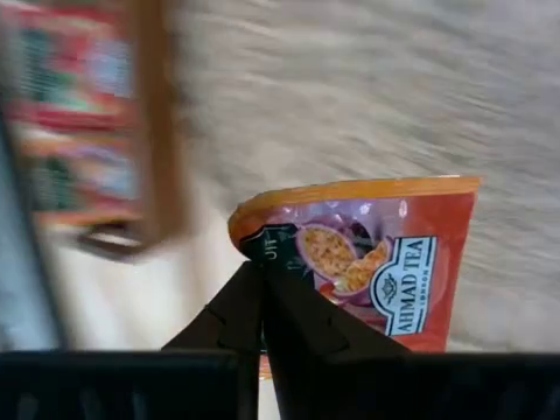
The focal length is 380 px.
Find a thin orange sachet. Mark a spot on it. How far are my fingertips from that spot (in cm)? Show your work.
Where the fingertips would meet: at (263, 280), depth ≈ 11.0 cm
Thin orange sachet: at (368, 237), depth ≈ 10.5 cm
Ahead = object depth − fingertip depth = 10.5 − 11.0 = -0.5 cm
Right of the fingertips ≈ 2.9 cm
Down from the fingertips ≈ -1.3 cm
Distance = √(ahead² + right² + down²) = √((-0.5)² + 2.9² + (-1.3)²) = 3.2 cm
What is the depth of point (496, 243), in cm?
18.4
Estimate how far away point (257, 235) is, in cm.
10.3
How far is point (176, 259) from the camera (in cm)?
31.7
